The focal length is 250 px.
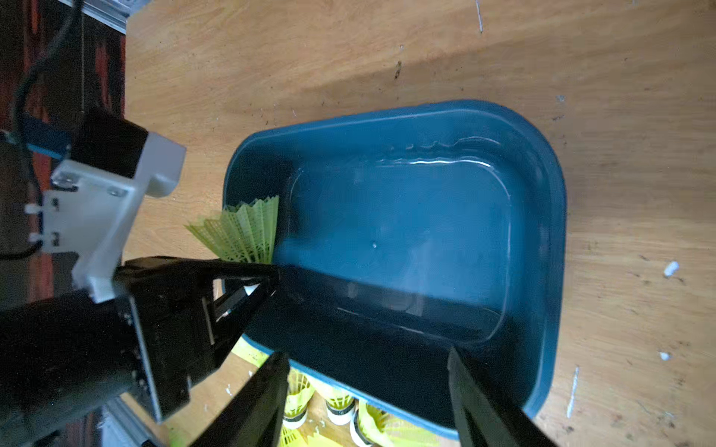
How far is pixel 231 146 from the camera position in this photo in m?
0.319

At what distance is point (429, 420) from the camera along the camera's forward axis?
0.137 meters

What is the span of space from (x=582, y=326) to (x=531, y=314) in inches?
1.93

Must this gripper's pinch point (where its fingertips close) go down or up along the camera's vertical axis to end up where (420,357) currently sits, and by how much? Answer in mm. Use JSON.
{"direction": "down", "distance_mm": 41}

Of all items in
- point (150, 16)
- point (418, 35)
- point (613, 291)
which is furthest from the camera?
point (150, 16)

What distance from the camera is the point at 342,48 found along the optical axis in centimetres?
23.4

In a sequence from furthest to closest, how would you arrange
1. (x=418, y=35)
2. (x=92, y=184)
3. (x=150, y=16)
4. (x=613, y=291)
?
(x=150, y=16) → (x=418, y=35) → (x=613, y=291) → (x=92, y=184)

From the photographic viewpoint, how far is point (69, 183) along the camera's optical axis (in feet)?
0.401

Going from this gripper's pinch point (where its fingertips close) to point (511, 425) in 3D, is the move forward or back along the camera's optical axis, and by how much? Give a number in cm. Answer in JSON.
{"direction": "back", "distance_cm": 4.0}

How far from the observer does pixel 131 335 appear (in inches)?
4.62

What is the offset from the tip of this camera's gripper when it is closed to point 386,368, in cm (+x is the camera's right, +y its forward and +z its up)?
(1.8, 7.8, -4.4)

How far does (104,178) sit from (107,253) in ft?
0.114

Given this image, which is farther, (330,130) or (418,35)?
(418,35)

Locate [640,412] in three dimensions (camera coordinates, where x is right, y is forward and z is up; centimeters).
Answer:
(15.8, 14.1, -10.0)

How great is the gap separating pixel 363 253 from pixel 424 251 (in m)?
0.055

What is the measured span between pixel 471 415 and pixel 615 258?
142mm

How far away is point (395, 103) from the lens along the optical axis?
209 millimetres

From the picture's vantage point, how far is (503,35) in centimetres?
17.0

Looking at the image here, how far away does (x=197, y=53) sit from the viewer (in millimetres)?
357

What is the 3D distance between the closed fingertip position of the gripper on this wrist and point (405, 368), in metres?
0.094

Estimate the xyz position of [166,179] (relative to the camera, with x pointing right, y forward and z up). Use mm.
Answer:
(-110, 142, 23)

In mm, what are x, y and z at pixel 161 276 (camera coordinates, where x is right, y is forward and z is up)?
(-95, 120, -24)

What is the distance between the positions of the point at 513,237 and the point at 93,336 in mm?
228

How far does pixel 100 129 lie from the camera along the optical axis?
126 millimetres

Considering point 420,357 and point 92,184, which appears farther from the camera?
point 420,357

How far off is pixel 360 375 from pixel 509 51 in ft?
0.747

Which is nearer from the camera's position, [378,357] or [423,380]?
[423,380]
